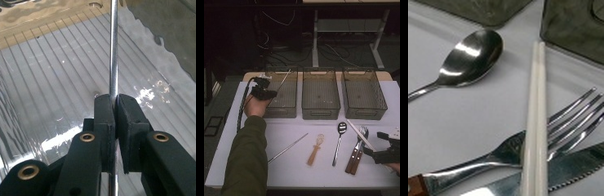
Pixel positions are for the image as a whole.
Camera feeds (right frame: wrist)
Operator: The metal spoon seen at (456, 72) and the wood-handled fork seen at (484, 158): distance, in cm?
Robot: 6.7 cm
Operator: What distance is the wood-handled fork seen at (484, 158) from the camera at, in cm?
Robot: 16.2 cm
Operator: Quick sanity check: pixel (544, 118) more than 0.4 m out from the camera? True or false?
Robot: false
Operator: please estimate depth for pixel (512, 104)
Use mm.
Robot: 193 mm
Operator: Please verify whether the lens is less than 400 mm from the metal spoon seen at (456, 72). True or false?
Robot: true
